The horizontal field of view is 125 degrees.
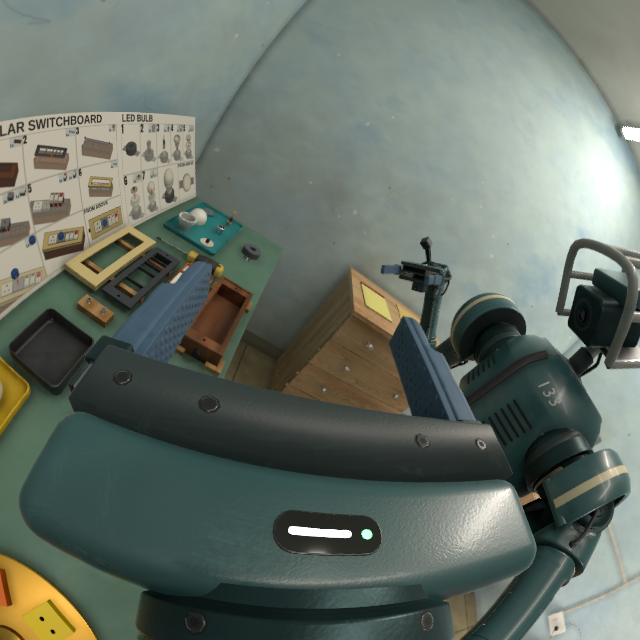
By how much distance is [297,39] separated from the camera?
854 mm

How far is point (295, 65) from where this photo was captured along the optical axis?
3.052 feet

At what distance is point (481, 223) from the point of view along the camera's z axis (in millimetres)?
1273

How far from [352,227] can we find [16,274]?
1.297 metres

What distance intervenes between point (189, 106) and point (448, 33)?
1.162 metres

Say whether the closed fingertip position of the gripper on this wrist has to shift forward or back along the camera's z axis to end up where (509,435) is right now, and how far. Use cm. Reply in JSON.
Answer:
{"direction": "forward", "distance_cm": 19.7}

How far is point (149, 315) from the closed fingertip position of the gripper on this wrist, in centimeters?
8.1

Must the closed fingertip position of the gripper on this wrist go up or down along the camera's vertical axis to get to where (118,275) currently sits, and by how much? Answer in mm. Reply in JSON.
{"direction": "up", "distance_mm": 80}

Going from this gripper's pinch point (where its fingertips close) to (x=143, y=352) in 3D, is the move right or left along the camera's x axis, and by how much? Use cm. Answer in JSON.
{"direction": "left", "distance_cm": 4.6}

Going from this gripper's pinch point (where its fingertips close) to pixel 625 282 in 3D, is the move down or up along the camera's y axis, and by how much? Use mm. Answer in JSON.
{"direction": "up", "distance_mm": 50}

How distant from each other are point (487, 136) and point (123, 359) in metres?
1.546

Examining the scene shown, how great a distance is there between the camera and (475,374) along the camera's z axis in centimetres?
46.5

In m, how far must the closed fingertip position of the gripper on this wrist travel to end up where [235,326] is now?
0.441

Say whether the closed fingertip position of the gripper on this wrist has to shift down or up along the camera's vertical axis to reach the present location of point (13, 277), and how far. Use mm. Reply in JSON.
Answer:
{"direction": "up", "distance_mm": 62}

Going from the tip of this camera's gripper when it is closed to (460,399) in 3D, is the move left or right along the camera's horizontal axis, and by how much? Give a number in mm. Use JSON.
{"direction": "right", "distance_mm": 63}

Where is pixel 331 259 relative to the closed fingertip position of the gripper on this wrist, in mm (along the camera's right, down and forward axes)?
(65, -296, 1296)

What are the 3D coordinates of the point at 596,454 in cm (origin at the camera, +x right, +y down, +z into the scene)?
(34.4, 16.7, 22.0)

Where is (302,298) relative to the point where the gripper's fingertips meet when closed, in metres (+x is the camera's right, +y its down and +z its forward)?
(-0.088, -0.109, 1.430)

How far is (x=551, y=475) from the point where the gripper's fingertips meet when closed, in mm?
371

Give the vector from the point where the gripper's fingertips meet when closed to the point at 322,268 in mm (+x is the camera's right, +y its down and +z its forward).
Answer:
(20, -255, 1326)
